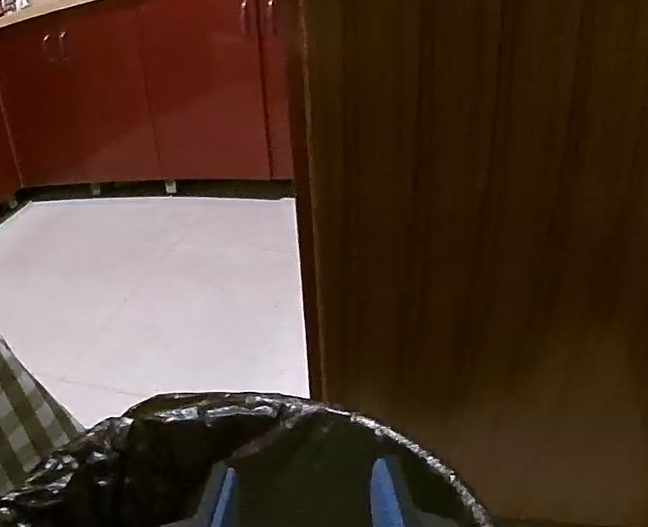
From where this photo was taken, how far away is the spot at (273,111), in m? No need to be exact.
It's 1.56 meters away.
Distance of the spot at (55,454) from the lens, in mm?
Roughly 218 millimeters.
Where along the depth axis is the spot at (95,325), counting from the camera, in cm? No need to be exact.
Approximately 120 centimeters.
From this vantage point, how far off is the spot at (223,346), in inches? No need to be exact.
The spot at (223,346) sits about 44 inches away.
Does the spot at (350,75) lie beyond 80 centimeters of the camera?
no
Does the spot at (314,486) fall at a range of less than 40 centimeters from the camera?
yes
